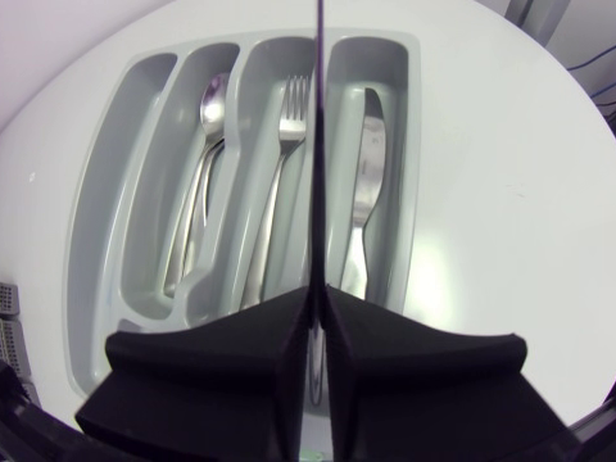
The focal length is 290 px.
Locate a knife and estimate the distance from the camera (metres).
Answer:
(370,154), 0.211 metres

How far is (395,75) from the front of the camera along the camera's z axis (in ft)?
0.653

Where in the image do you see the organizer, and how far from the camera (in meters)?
(103, 231), 0.241 meters

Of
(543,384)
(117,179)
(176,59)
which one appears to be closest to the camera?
(543,384)

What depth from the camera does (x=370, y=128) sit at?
21.6 cm

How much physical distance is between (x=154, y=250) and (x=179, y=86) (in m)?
0.140

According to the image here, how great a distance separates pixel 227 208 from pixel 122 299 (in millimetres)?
109

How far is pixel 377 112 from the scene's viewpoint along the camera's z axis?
0.218 m

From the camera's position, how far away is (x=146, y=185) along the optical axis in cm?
20.1

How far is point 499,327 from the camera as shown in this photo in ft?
0.566

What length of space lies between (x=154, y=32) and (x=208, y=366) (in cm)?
48.1

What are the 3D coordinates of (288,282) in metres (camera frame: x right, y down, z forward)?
(-0.013, 0.033, 0.182)

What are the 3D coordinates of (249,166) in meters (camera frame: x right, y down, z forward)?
(-0.046, -0.050, 0.222)

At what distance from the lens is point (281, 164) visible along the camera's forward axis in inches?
8.82

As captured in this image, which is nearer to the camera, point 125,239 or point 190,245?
point 125,239

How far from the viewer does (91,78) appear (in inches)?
13.27

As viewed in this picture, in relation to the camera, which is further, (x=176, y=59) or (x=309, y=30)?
(x=176, y=59)

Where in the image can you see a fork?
(288, 128)

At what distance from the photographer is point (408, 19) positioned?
24.0cm

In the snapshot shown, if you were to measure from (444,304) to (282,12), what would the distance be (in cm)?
34.8
